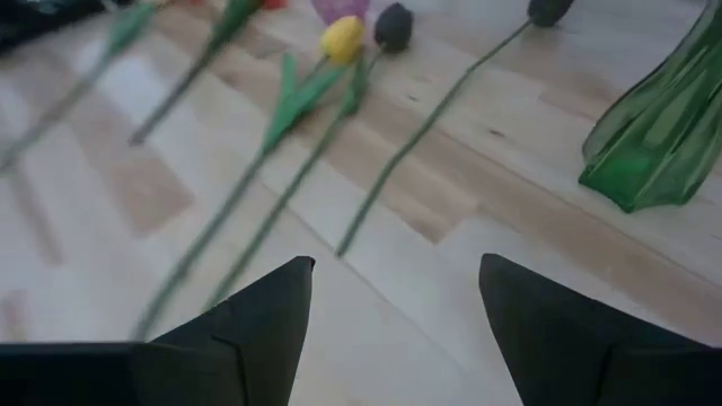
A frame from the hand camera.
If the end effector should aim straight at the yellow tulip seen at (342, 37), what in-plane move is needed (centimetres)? That's 2.9cm left and 8.1cm up.
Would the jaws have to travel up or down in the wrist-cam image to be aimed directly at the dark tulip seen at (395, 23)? Up, in the camera frame.
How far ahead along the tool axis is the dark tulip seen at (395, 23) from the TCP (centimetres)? That'd be 27.1cm.
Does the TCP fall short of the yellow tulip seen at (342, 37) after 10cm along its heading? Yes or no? yes
